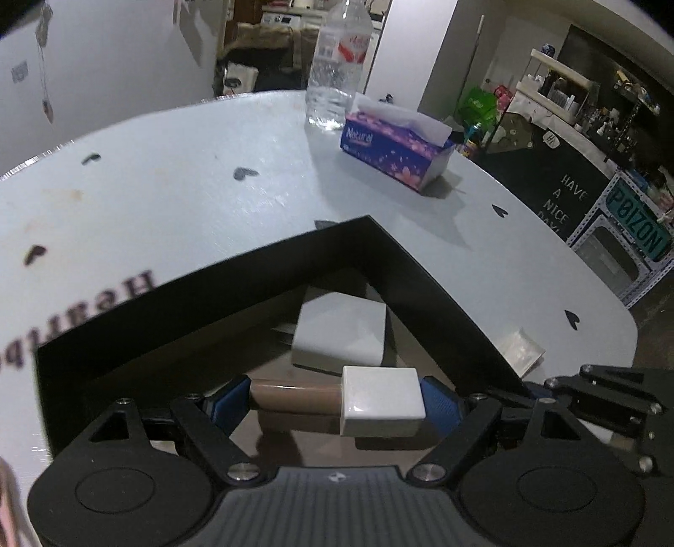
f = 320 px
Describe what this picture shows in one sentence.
A black gripper holds a white and brown item over an open black box with another white item inside, on a white table with a plastic bottle and a purple tissue pack.

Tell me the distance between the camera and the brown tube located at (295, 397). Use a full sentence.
From the viewpoint of this photo, the brown tube located at (295, 397) is 5 inches away.

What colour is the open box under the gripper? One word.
Black

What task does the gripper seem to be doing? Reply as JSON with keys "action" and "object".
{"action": "picking up or placing in a box", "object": "white and brown item"}

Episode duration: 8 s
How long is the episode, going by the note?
8 seconds

